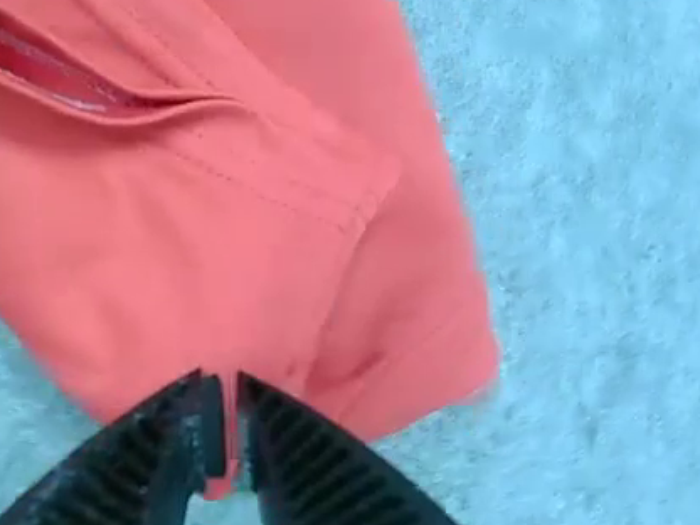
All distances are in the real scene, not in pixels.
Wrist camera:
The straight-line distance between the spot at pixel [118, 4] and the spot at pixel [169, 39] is 0.5in.
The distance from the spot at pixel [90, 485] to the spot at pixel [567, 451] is 9.3in.
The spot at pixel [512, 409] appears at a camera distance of 10.9in.
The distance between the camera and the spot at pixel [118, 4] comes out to 6.4in.
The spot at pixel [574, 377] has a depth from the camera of 11.2in.
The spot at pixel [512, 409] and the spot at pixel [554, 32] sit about 5.0in from each other.
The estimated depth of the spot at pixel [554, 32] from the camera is 9.4in.
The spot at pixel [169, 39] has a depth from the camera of 6.6in.
